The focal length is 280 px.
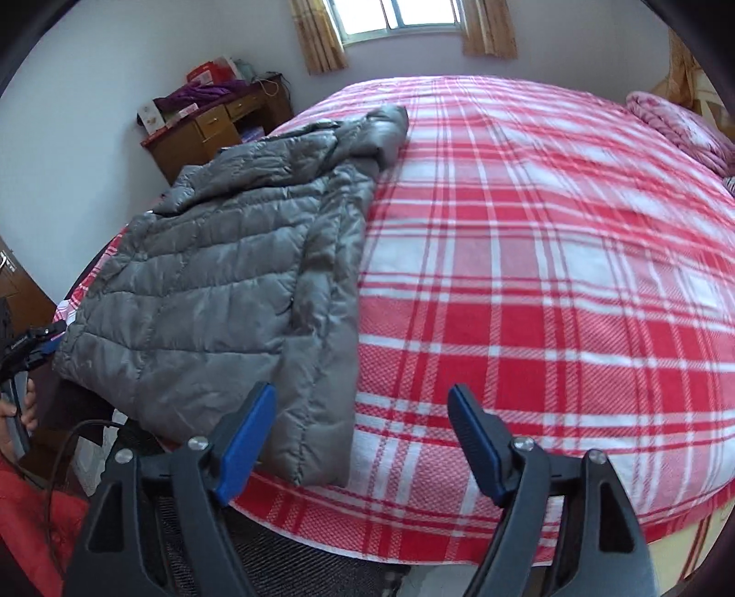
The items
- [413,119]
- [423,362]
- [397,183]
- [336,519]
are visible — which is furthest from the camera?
[413,119]

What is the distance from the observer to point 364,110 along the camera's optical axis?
585 mm

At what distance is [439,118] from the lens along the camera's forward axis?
450 millimetres

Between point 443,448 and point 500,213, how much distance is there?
0.212 metres

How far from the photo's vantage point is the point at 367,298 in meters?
0.200

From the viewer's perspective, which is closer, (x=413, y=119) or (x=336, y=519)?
(x=336, y=519)

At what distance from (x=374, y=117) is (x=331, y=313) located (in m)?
0.331

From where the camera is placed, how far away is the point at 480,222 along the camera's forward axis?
0.740 ft

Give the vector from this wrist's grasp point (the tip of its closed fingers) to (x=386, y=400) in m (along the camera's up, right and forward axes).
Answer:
(-0.013, 0.014, 0.023)

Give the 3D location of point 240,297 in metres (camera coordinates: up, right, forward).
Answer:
(0.013, -0.099, 0.220)

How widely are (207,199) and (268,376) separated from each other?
325 millimetres

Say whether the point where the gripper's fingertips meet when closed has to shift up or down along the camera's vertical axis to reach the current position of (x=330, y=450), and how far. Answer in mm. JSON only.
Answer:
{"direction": "down", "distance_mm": 33}

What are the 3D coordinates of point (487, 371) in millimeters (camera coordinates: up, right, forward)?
(-34, 74, 148)

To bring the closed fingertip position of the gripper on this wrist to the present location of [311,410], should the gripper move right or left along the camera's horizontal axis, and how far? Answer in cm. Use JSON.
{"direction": "left", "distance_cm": 2.7}

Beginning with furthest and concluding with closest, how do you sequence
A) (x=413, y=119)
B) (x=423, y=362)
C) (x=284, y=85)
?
(x=284, y=85) > (x=413, y=119) > (x=423, y=362)

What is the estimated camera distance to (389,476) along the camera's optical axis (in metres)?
0.125

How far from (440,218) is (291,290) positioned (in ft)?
0.479

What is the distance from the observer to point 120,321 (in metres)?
0.245

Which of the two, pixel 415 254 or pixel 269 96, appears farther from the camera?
pixel 269 96

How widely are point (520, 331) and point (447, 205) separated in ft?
0.491

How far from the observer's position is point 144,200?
54.18 inches

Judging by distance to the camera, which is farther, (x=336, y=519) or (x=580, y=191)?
(x=580, y=191)

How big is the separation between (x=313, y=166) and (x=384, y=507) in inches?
13.55

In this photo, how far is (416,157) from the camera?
0.334 meters

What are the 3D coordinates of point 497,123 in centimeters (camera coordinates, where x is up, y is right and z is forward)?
(36.1, 26.5, 39.9)

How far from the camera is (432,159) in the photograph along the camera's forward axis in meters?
0.324

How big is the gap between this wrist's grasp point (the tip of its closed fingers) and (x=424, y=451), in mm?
48
